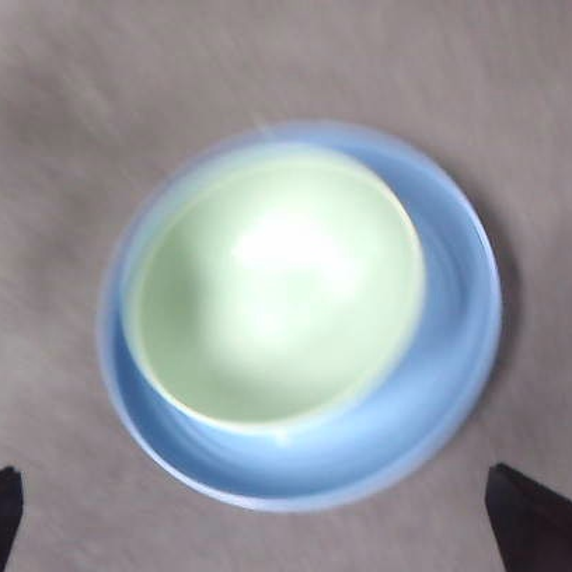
Where is the green bowl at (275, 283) left-right relative to the gripper fingers, and how far?
Right 11 millimeters.
In which direction and by how much should the end effector translate sideways to align with the blue plate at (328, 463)?
Right 36 millimeters.
How deep is the blue plate relative to the fingertips, in the gripper's pointing direction?
161 millimeters.
